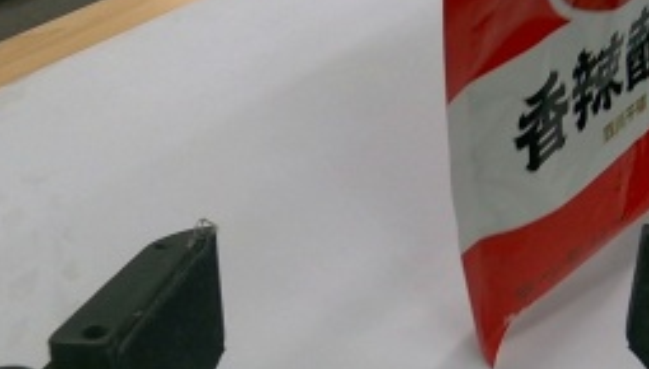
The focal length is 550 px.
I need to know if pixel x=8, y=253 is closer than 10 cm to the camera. no
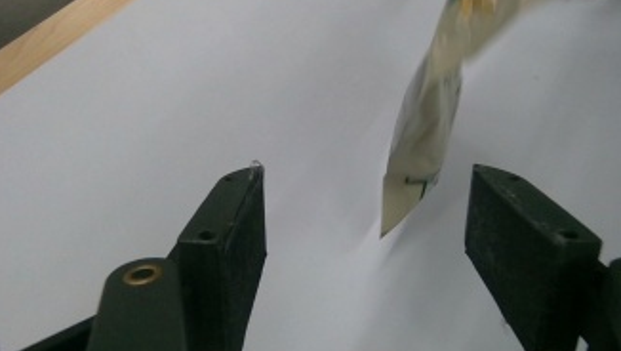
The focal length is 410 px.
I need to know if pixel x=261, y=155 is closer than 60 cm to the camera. yes
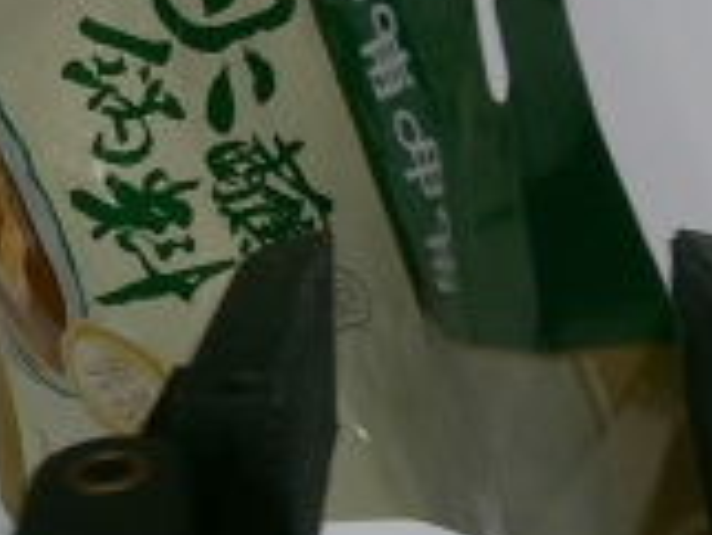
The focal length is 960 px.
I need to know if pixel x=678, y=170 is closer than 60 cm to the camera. yes
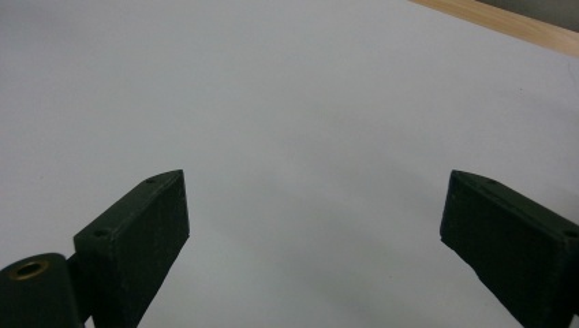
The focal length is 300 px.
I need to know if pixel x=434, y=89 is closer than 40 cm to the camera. yes
